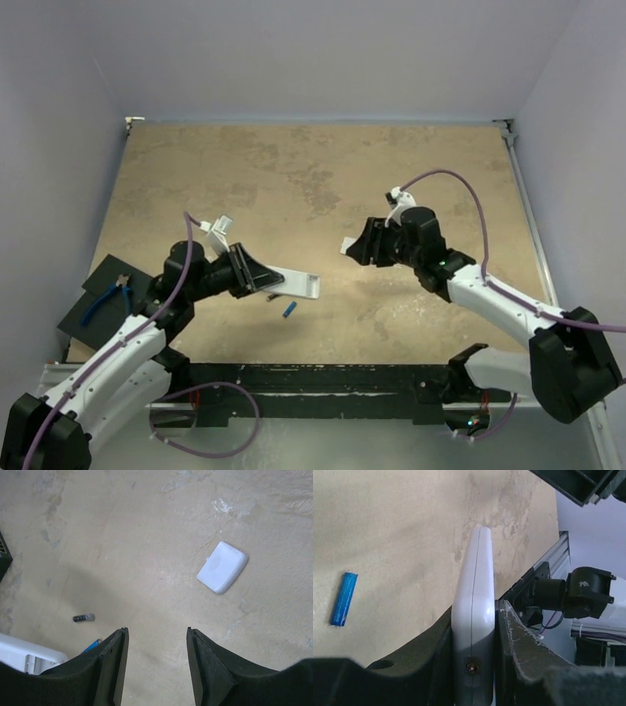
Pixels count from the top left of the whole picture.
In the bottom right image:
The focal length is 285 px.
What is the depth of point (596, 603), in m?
0.482
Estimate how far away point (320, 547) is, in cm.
21.7
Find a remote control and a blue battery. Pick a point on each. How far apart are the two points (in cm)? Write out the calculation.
Remote control: pixel (475, 575), depth: about 12.6 cm
Blue battery: pixel (344, 599), depth: about 22.7 cm
Gap across the image: about 11.6 cm
Depth gap = 22.7 - 12.6 = 10.1 cm
Total distance = sqrt(gap across the image^2 + depth gap^2) = sqrt(11.6^2 + 10.1^2) = 15.4 cm
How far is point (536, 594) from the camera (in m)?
0.548
